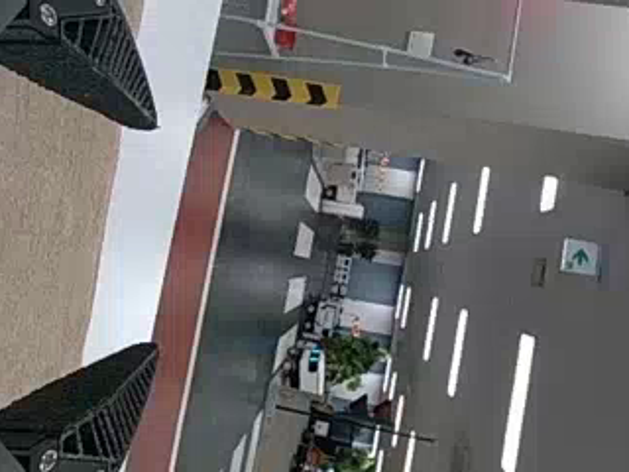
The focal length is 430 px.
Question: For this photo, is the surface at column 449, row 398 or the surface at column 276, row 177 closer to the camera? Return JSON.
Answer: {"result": "surface at column 276, row 177"}

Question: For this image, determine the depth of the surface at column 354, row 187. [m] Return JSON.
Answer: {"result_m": 9.59}

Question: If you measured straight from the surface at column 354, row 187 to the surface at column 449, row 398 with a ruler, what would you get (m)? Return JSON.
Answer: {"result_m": 4.89}

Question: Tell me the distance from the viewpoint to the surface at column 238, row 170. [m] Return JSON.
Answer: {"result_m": 3.43}

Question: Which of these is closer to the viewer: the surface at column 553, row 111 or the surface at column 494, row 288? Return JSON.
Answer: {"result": "surface at column 553, row 111"}

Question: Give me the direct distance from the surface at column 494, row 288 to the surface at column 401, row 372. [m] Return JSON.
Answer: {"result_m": 7.20}

